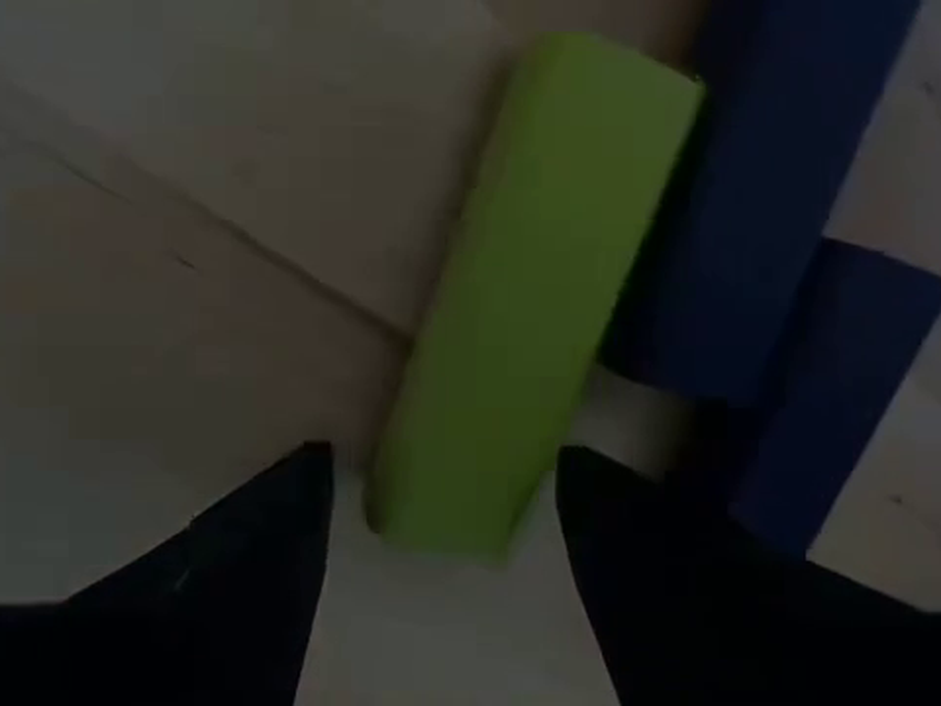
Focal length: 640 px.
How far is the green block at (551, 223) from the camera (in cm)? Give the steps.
Physical span: about 7.1 cm
Endpoints: (421, 547), (623, 47)
Apparent span = sqrt((623 - 421)^2 + (547 - 47)^2) = 539 px
Distance = focal length * physical span / apparent span = 640 * 7.1 / 539 = 8.4 cm
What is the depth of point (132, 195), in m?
0.087
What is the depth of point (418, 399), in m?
0.089
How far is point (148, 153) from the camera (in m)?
0.085
